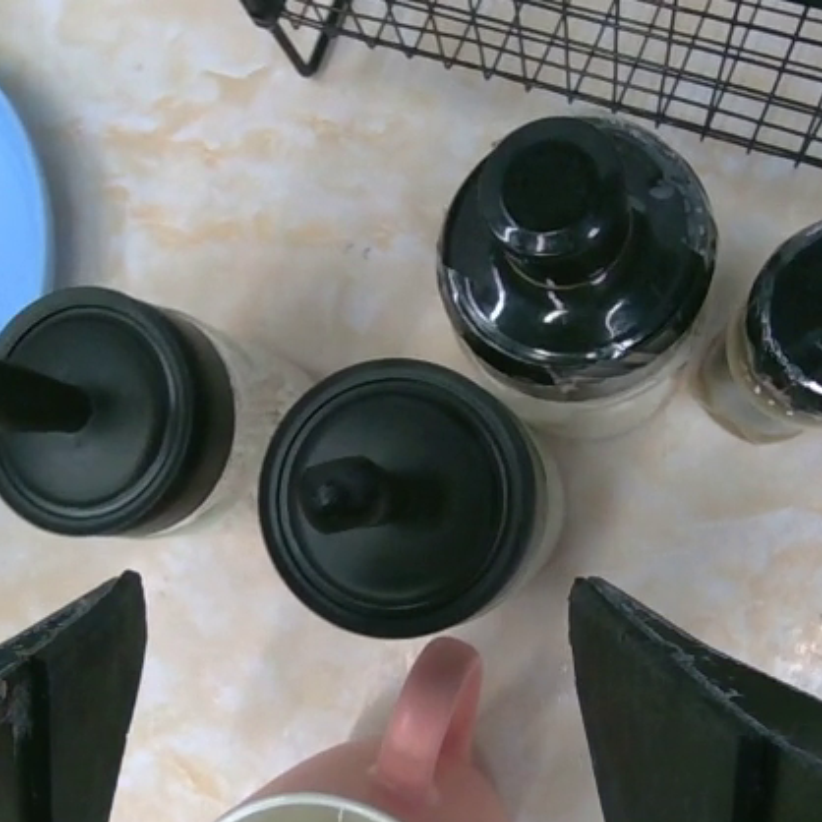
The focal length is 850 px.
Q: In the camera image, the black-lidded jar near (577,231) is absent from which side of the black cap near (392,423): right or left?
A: Left
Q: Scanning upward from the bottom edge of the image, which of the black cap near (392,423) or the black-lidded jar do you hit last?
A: The black-lidded jar
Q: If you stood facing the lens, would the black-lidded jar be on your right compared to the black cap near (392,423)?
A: No
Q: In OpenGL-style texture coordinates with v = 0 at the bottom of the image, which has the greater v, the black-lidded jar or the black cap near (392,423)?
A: The black-lidded jar
